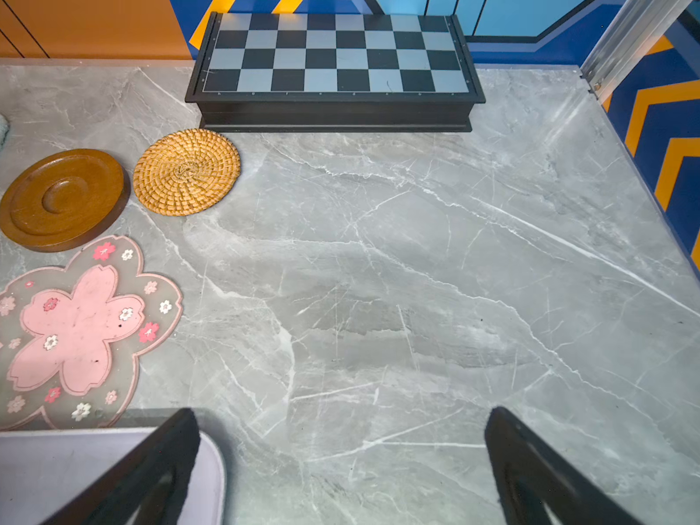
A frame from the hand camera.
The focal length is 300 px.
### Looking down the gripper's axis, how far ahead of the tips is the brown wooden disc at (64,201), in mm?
222 mm

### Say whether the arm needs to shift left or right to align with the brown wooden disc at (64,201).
Left

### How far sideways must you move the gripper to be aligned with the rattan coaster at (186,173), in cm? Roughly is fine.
Left: 16 cm

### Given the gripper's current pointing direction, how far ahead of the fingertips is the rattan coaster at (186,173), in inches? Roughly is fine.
10 in

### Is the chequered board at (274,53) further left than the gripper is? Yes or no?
Yes

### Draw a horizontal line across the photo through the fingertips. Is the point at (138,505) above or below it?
Below

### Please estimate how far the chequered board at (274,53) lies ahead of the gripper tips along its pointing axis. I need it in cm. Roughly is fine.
34 cm

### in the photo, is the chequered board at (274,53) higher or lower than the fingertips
Higher

